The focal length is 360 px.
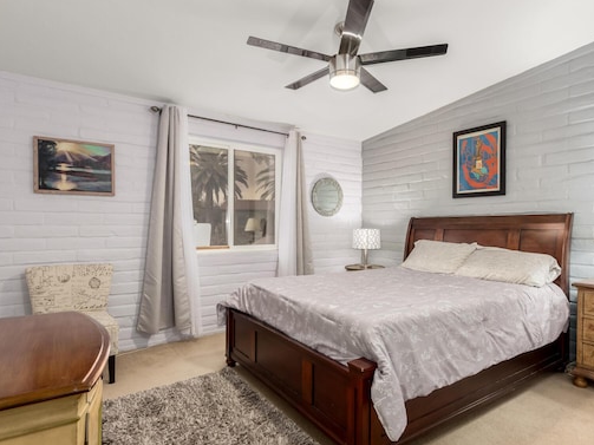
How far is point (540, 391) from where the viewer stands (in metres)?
2.59

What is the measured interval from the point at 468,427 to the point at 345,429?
0.89 m

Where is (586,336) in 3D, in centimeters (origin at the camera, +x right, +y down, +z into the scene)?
(219, 87, 259)

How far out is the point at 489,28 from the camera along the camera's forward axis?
273cm

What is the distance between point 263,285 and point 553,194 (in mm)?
2698

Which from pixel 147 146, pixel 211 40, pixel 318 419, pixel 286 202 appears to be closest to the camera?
pixel 318 419

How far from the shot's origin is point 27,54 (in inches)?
114

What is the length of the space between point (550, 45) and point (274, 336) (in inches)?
129

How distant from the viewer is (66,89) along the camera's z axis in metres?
3.33

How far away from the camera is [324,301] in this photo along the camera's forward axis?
2.27 meters

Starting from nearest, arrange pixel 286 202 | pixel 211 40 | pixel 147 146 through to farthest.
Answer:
pixel 211 40
pixel 147 146
pixel 286 202

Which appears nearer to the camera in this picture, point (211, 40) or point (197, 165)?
point (211, 40)

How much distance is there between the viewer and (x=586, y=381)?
264 centimetres

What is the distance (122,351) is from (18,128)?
2.17 m

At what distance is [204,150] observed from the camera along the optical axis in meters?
4.17

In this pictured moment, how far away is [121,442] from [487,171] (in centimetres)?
379

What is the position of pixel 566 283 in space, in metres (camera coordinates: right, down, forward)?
(2.28, 0.52, 2.91)

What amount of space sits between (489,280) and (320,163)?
8.66 feet

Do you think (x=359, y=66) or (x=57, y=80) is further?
(x=57, y=80)

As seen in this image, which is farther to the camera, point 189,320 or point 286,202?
point 286,202

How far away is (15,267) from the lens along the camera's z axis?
3.14m

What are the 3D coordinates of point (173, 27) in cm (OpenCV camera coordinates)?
(-89, -141, 267)

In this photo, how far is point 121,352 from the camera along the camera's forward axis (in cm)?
354
